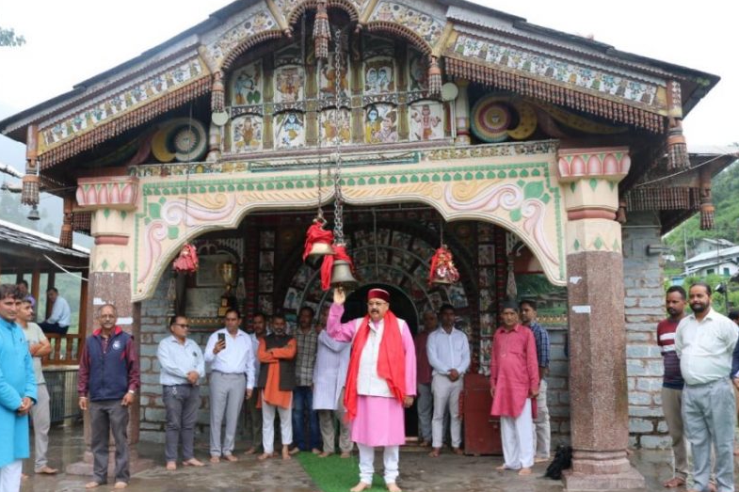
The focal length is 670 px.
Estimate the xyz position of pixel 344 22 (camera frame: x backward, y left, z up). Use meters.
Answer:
(-7.64, 0.29, 2.57)

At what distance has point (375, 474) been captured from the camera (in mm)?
7140

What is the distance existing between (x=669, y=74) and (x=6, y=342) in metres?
6.17

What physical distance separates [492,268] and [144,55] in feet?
17.6

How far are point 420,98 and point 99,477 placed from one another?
17.3ft

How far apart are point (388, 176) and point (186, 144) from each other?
2.55 metres

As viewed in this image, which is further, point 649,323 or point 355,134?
point 649,323

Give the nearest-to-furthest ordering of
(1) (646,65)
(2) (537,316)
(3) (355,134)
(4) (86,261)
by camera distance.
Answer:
(1) (646,65) < (3) (355,134) < (2) (537,316) < (4) (86,261)

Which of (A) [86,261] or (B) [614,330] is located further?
(A) [86,261]

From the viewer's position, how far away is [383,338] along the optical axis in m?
6.58

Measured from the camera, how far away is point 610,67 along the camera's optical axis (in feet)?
21.5

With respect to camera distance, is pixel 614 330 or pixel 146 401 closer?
pixel 614 330

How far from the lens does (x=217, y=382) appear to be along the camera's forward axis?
825cm

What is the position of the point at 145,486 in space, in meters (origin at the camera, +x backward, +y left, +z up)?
(-6.67, 2.25, -2.41)

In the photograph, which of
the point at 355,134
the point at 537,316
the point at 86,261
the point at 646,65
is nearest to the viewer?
the point at 646,65

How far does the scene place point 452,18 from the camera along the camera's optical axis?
6.94 metres

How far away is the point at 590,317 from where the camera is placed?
6.75 meters

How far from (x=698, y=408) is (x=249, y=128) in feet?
18.2

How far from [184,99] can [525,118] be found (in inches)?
149

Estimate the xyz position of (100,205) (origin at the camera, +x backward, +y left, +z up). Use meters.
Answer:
(-7.87, 3.19, 0.48)

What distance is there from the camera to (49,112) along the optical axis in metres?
7.59

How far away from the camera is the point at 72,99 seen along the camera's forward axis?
756 cm

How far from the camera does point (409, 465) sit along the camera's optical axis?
7.78 m
